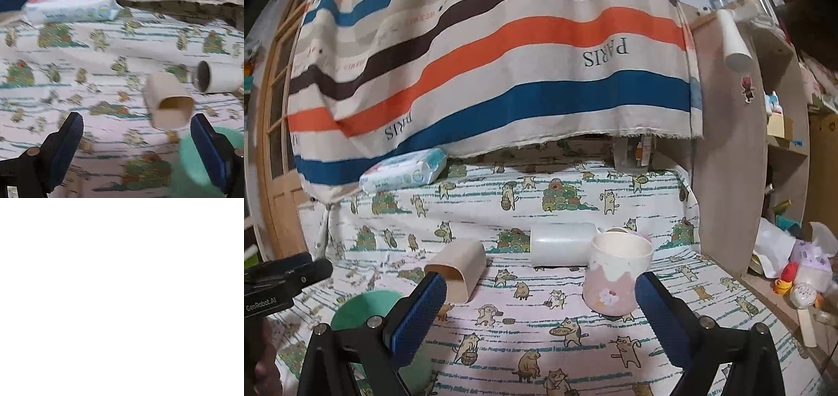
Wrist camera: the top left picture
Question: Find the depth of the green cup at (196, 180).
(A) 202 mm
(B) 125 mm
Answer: B

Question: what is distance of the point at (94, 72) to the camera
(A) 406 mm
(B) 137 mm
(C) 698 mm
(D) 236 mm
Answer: A

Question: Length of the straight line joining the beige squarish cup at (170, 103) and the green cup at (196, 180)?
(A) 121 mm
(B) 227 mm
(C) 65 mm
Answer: B

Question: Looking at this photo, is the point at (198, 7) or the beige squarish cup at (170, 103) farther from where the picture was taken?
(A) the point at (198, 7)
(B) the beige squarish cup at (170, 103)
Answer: A

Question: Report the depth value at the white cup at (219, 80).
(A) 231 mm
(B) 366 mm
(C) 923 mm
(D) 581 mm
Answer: B

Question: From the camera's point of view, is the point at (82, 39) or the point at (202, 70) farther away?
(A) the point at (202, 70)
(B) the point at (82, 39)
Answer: A

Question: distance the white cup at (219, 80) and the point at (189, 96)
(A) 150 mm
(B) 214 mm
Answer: A

